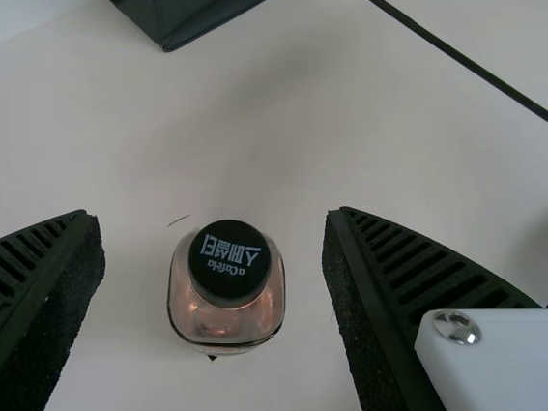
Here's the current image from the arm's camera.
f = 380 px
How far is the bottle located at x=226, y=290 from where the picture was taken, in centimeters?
~16.6 centimeters.

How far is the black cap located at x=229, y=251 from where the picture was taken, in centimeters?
~17.3 centimeters.

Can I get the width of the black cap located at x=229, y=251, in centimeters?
~3.6 centimeters.

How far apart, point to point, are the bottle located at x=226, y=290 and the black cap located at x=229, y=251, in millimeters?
~17 millimeters.

